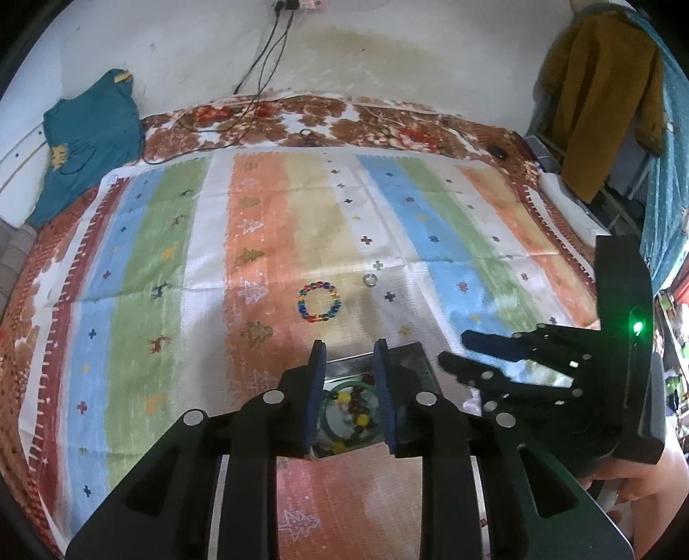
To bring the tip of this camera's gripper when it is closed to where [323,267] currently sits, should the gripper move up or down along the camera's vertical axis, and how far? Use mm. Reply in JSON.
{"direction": "up", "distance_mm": 60}

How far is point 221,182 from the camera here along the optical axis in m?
0.48

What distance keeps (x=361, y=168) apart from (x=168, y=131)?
0.62m

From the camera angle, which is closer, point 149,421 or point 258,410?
point 258,410

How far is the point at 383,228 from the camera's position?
0.47 m

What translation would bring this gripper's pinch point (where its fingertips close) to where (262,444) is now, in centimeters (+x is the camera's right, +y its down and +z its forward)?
(-2.3, 0.8, -7.2)

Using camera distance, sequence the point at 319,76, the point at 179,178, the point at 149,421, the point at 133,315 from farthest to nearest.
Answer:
the point at 319,76 > the point at 179,178 > the point at 133,315 > the point at 149,421

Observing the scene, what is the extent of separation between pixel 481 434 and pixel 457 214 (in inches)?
22.98

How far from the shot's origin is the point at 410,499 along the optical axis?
209 millimetres

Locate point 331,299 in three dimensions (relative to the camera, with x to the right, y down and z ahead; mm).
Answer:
(-24, 21, 366)

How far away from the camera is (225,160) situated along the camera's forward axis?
0.54m

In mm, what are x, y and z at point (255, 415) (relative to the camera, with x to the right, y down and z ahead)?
(-28, 40, 69)

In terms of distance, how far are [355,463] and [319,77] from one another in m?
1.04

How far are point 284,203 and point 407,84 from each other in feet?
2.53

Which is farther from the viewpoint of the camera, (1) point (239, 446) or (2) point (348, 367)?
(2) point (348, 367)

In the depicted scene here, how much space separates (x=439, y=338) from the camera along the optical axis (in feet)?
1.15

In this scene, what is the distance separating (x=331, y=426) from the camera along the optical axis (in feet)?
0.85

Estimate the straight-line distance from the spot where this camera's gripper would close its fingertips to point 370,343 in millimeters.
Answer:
212

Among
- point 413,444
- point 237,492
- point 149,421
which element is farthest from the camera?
point 149,421

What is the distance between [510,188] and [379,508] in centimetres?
92.4

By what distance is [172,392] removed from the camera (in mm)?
238

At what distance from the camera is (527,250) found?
1.786ft

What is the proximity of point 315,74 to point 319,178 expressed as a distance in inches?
20.91

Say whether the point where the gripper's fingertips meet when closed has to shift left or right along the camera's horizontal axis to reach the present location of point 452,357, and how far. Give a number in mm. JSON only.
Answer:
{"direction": "right", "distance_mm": 75}

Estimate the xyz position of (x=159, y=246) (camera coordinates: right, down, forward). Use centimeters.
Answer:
(-31.9, -6.3, 36.0)

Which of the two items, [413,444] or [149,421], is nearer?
[413,444]

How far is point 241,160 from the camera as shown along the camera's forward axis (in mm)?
545
